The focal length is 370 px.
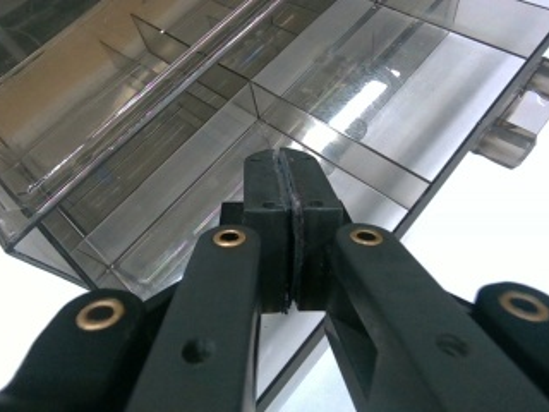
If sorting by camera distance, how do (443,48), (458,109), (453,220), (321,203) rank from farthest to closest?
(443,48), (458,109), (453,220), (321,203)

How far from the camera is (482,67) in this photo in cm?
21.8

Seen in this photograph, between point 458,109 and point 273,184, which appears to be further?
point 458,109

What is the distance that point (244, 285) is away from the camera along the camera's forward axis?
64mm

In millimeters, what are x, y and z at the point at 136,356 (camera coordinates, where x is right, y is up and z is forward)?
(-22, -24, 57)

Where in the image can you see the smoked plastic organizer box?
(177, 129)

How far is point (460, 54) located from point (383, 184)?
0.102 m

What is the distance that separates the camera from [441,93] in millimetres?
214

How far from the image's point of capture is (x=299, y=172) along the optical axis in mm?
104

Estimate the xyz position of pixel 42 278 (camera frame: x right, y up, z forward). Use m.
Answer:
(-0.129, -0.040, 0.198)

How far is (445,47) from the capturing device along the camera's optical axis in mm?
231

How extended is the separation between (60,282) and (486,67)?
0.876 feet

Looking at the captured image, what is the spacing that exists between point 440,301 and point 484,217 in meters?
0.134

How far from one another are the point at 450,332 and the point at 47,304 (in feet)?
0.660

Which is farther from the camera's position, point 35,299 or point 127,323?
point 35,299

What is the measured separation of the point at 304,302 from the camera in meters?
0.094

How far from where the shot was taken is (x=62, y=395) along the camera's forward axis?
4.6 cm

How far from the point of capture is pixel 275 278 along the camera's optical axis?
0.090 meters
